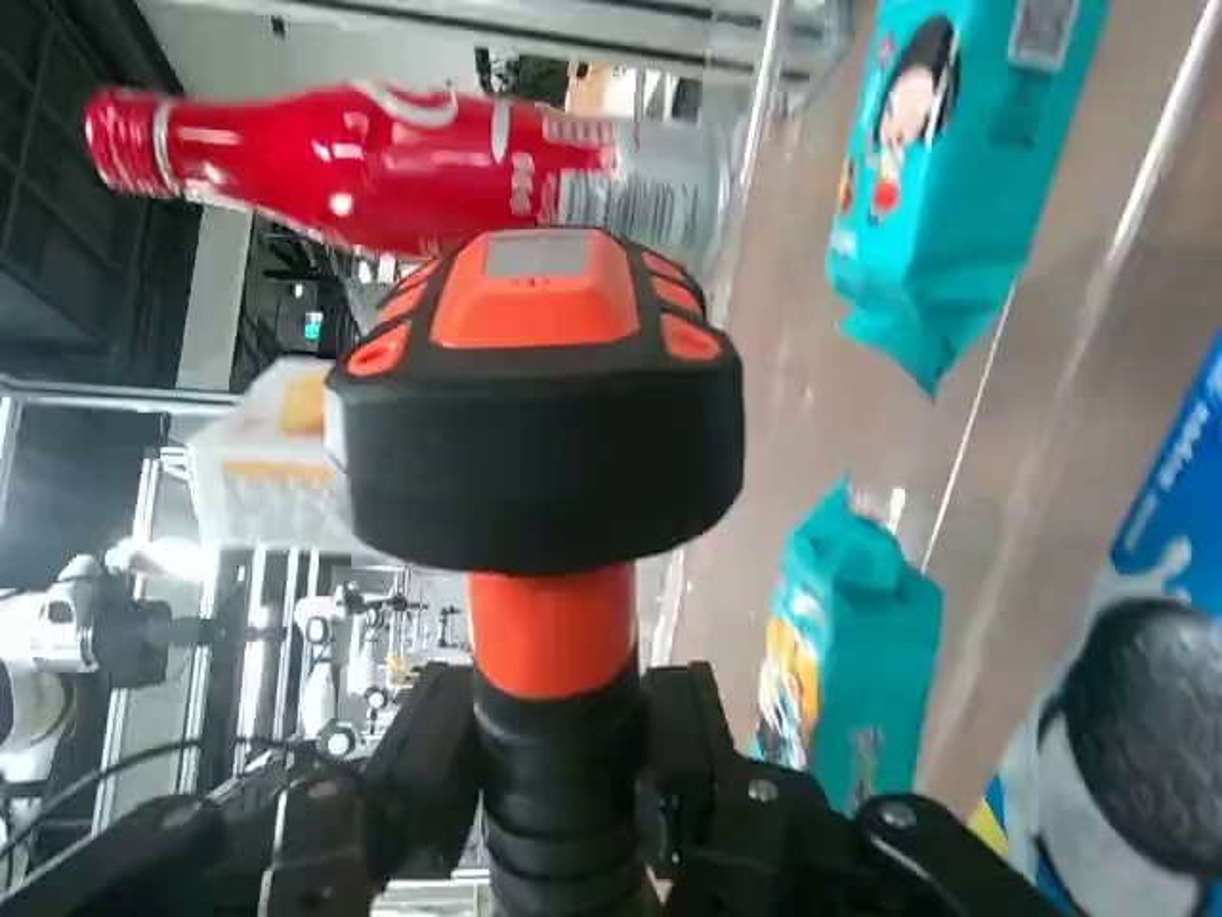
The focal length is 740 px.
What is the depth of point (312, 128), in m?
0.212
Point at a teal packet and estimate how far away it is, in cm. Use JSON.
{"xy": [974, 81], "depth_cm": 15.5}
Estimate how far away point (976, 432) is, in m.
0.328
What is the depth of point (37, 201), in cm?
364.4
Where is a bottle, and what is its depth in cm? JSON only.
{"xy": [371, 167], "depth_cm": 21.2}
